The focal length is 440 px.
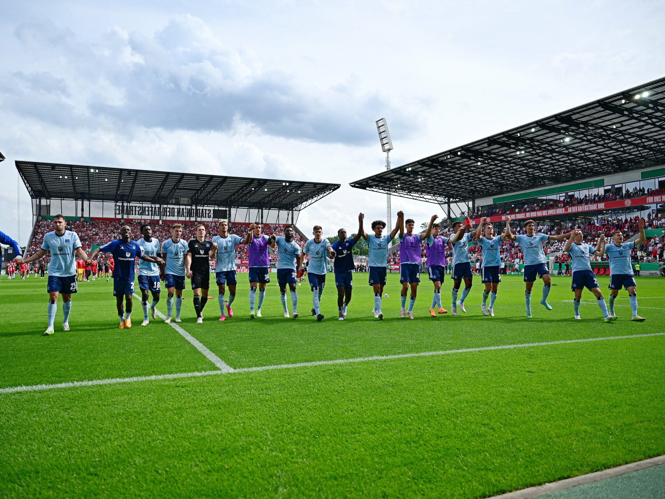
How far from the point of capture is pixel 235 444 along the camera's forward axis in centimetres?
292

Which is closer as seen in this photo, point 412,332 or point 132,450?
point 132,450

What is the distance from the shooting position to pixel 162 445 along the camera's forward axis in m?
2.88

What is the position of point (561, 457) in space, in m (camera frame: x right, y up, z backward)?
(1.44, -1.31, -2.81)

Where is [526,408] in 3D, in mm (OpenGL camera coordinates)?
(1601, -1312, -3667)

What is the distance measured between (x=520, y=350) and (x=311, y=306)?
7.42m

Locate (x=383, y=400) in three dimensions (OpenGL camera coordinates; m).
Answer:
(0.44, -1.32, -3.84)

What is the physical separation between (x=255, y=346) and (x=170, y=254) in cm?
418

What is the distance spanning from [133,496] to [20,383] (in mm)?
2969

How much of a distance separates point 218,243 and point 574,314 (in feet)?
26.8

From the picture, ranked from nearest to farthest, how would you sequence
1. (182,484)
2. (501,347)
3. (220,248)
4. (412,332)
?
(182,484) → (501,347) → (412,332) → (220,248)

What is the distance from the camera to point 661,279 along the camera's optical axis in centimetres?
2989

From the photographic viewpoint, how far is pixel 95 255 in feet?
27.7

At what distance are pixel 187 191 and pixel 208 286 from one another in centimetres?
5165

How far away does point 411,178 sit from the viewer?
167ft

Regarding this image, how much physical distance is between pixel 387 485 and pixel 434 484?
260mm

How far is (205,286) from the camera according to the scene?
9315mm

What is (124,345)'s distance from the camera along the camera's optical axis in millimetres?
6444

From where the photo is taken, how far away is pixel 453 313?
10.5 meters

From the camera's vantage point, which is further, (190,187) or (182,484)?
(190,187)

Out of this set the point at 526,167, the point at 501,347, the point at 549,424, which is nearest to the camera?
the point at 549,424

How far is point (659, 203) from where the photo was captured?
4189 cm

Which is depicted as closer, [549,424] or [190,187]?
[549,424]
